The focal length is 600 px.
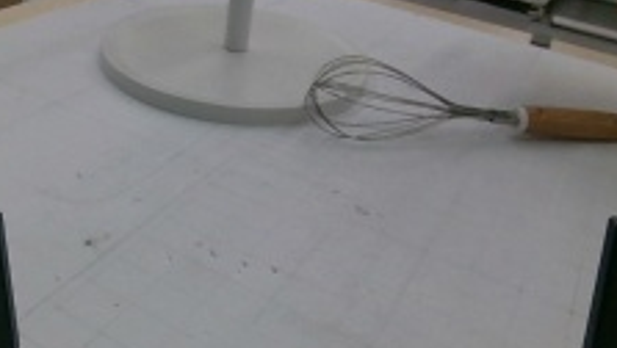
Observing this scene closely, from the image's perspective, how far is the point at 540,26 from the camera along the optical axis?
2.931 meters

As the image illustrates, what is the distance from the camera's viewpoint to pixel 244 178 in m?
0.345

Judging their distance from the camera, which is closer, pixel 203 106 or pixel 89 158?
pixel 89 158

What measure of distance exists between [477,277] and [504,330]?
34mm

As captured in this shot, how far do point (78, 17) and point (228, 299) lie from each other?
0.361 metres

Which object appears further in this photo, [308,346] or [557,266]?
[557,266]

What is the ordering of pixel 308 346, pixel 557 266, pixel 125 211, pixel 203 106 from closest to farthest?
pixel 308 346, pixel 125 211, pixel 557 266, pixel 203 106

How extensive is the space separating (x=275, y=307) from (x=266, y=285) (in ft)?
0.045

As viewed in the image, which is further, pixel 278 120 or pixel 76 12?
pixel 76 12

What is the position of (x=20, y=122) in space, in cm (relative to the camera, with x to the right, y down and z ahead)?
(-17.9, -3.2, 35.7)

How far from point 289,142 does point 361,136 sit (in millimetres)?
52

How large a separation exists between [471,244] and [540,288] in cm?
4.0

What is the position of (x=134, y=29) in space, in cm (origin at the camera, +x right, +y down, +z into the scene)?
(-14.2, -11.8, 48.2)

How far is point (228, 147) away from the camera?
0.372 metres

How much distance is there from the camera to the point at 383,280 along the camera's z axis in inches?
11.47

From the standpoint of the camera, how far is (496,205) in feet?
1.198

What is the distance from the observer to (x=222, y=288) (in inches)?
10.51

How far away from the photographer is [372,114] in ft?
1.455

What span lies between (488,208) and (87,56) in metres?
0.309

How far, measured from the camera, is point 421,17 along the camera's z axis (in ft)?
2.183

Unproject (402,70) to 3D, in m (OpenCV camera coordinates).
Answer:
(0.078, -0.087, 0.526)

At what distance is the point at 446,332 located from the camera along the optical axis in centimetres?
26.9

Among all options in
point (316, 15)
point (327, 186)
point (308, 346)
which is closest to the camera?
point (308, 346)
